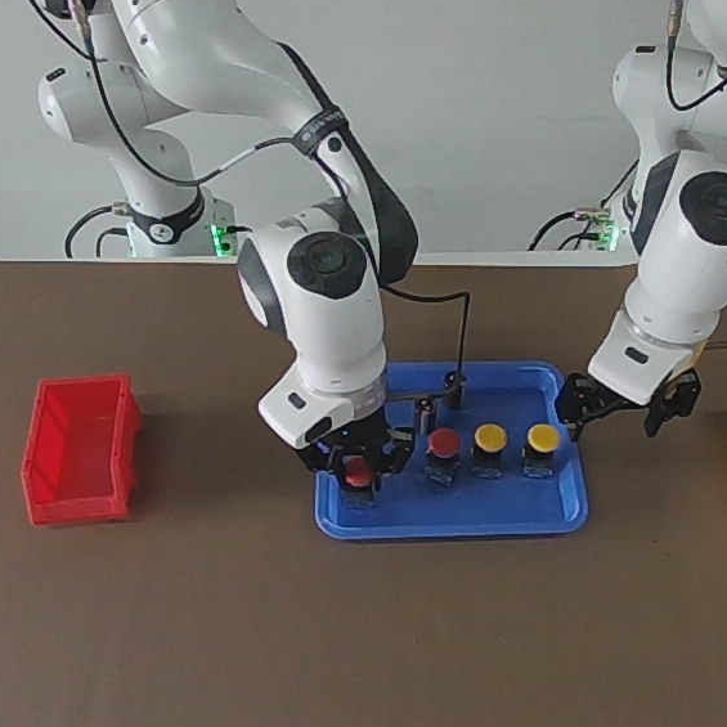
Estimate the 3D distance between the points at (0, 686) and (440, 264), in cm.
82.3
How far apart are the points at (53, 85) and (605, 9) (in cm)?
106.0
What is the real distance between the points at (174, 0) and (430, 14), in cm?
98.5
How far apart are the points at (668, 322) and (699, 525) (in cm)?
37.6
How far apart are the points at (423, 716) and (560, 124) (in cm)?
138.5
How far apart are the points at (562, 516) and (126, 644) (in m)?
0.531
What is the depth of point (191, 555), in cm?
94.9
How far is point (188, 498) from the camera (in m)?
0.993
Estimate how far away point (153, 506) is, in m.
0.986
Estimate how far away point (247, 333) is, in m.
1.154
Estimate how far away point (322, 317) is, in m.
0.665
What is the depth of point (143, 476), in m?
1.006
